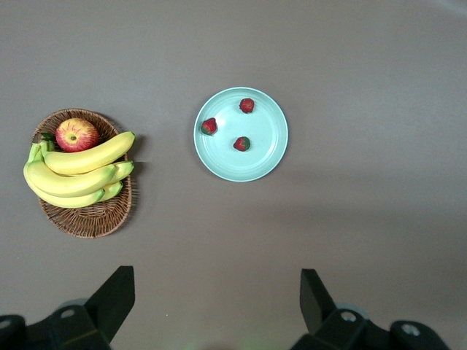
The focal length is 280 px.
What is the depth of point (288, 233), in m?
0.66
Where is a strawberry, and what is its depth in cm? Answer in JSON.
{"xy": [242, 144], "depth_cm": 59.1}
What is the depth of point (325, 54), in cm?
59.6
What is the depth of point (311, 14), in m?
0.58
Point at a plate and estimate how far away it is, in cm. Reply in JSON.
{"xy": [263, 125], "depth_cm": 61.5}
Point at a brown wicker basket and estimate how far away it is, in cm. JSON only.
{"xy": [96, 220], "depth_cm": 64.0}
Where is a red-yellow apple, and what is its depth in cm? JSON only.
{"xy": [76, 135], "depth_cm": 55.1}
